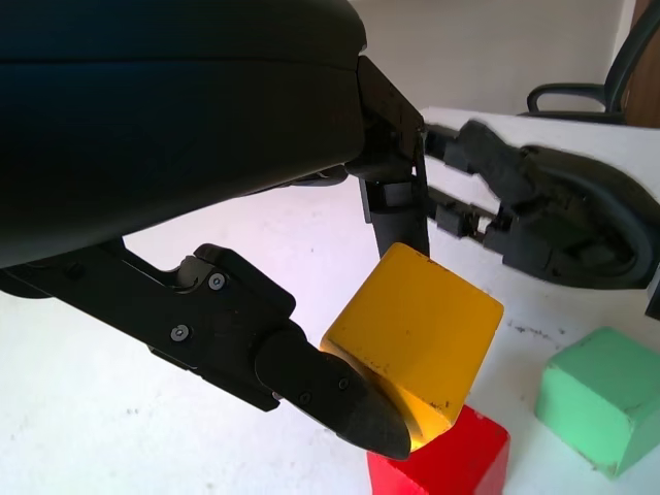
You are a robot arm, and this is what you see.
the point at 557,395 observed depth ... 0.206 m
measured distance the point at 585,440 to the point at 522,447 ... 0.030 m
camera depth of the point at 649,385 ... 0.183 m
the point at 522,447 camera distance ... 0.216 m
3D distance between the point at 576,469 and the point at 649,385 ... 0.059 m
depth reading for the point at 605,409 ... 0.183 m
depth of the point at 576,469 ... 0.205 m
camera-to-point at 613,364 distance ... 0.194 m
